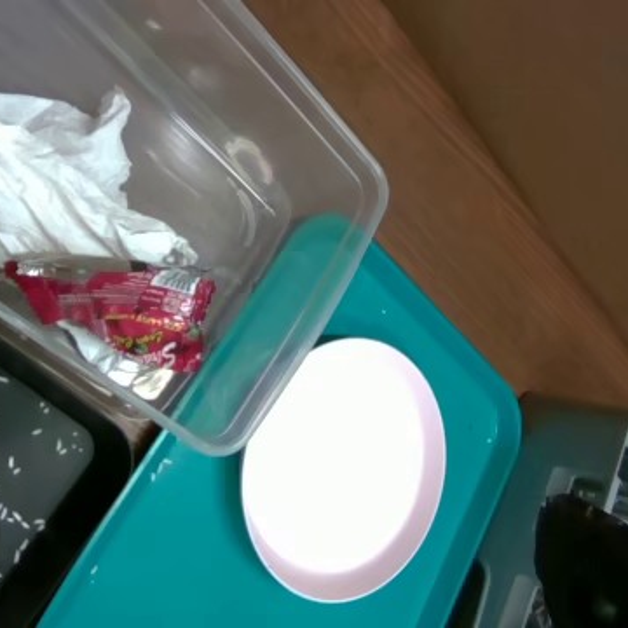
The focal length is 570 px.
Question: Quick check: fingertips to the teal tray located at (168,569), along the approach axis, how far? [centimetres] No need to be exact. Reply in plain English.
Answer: Only counting the approach direction, the teal tray located at (168,569) is forward of the fingertip plane by 18 cm.

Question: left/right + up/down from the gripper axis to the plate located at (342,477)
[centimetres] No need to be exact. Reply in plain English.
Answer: The alignment correction needed for the plate located at (342,477) in the gripper frame is 5 cm right and 22 cm down.

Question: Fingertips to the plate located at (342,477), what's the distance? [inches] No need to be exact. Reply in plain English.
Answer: The gap from the gripper tips to the plate located at (342,477) is around 14 in.

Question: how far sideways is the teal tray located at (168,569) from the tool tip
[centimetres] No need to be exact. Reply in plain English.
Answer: The left-right offset of the teal tray located at (168,569) with respect to the end effector is 6 cm left.

